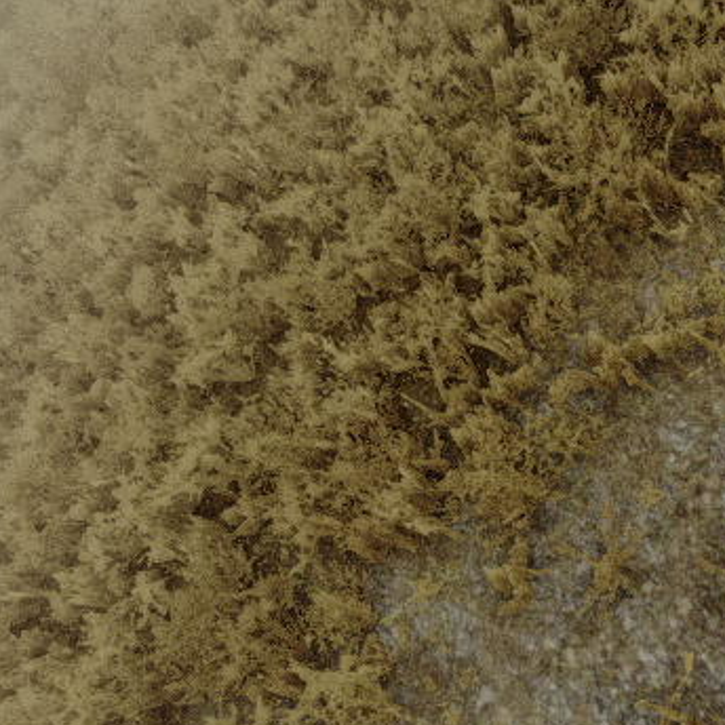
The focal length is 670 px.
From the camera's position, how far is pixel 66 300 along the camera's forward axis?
6469mm

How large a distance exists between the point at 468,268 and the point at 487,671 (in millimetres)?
2414

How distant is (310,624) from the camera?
4.25 meters

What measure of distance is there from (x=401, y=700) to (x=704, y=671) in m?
1.55

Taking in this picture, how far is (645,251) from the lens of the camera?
3865 millimetres

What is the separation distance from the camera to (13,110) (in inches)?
331

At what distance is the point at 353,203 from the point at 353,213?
80mm

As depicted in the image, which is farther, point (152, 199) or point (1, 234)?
point (1, 234)

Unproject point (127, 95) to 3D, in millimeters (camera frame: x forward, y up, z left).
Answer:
(7052, 2808, 2400)

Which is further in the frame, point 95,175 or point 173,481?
point 95,175

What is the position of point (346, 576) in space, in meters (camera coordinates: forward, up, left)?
(4.04, -1.16, 0.05)

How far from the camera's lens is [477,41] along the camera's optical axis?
487 centimetres

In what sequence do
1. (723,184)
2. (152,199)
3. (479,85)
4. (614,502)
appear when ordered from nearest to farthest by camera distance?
(614,502)
(723,184)
(479,85)
(152,199)

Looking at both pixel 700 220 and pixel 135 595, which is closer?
pixel 700 220

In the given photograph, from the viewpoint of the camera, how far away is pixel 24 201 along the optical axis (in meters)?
7.55

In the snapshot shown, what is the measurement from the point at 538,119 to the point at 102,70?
5.82 metres

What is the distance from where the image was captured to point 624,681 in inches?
127

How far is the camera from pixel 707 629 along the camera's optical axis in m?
3.08

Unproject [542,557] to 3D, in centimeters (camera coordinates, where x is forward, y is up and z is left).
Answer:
(360, -99, -96)

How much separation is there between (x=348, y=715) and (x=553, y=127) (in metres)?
3.70

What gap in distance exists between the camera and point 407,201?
4.36 metres

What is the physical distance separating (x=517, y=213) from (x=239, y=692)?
3313 millimetres

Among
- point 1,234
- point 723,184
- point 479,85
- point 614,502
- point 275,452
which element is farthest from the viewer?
point 1,234
